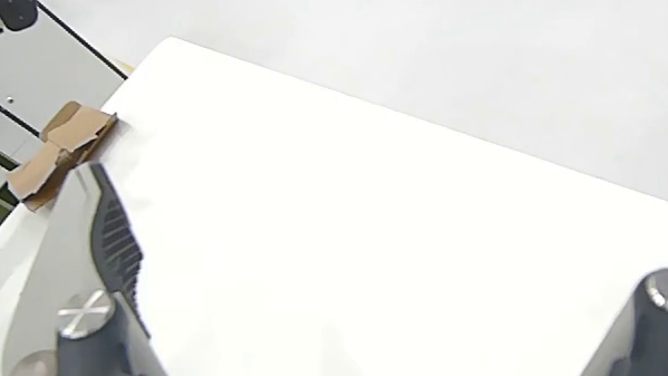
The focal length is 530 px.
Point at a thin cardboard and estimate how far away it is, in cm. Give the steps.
Position in the image: (76, 131)
Endpoints: (19, 197), (96, 109)
Size in the image = √((96 − 19)² + (197 − 109)²) = 117 px
Actual size ≈ 14.2 cm
Depth = focal length × actual size / size in the image = 530 × 14.2 / 117 = 64.3 cm
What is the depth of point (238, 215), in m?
0.442
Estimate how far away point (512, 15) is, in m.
1.395
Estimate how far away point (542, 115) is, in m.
1.146
